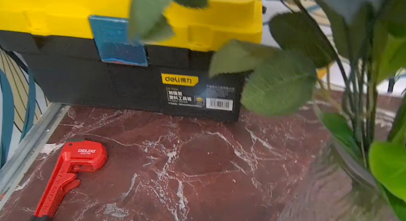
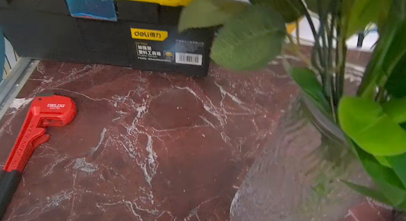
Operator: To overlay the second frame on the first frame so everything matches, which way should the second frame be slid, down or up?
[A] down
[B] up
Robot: [A]
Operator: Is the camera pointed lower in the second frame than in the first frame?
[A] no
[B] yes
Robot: [B]
